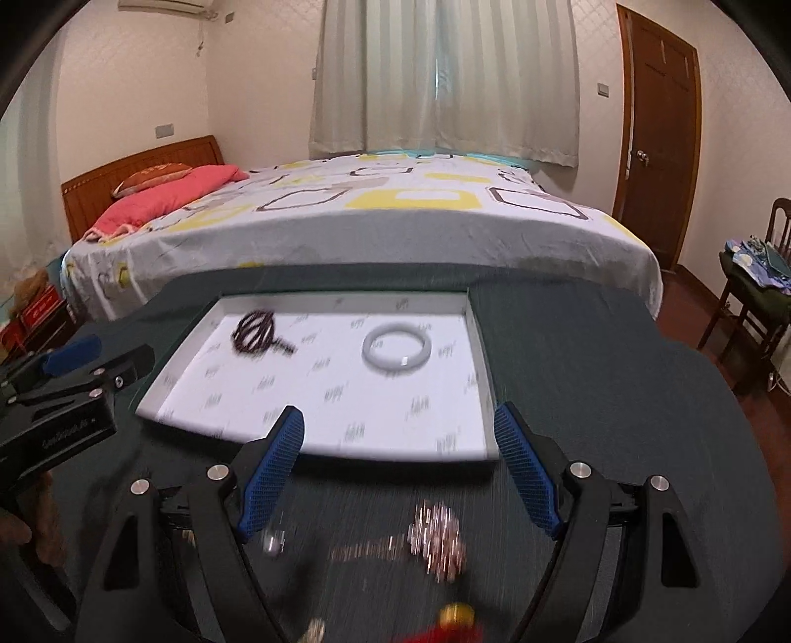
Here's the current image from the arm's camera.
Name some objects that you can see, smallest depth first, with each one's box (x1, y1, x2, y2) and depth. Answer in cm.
- white shallow box: [136, 292, 499, 461]; 24.3 cm
- small silver ring: [362, 322, 432, 372]; 28.3 cm
- dark brown bead bracelet: [231, 310, 297, 355]; 32.6 cm
- bed: [62, 137, 662, 320]; 50.2 cm

